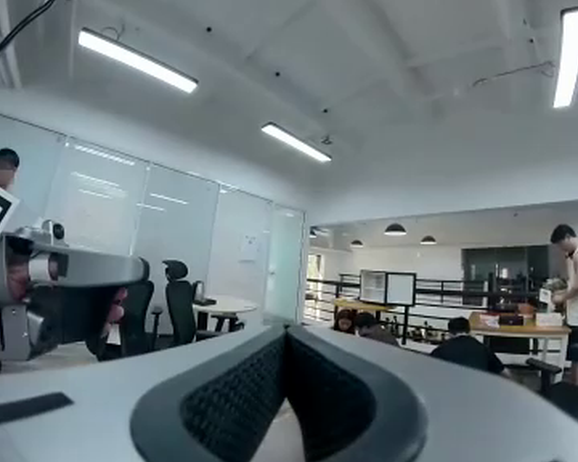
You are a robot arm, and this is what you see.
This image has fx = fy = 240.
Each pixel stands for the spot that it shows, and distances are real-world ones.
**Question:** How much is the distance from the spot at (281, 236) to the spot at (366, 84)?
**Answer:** approximately 2.95 meters

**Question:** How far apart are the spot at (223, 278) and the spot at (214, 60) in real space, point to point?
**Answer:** approximately 2.99 meters

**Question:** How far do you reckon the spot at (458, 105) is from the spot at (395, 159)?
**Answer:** approximately 1.35 meters

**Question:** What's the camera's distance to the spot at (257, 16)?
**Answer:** approximately 2.01 meters

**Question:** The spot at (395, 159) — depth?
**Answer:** approximately 3.88 meters

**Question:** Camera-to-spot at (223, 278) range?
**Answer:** approximately 3.65 meters

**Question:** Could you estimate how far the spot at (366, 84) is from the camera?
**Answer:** approximately 2.85 meters

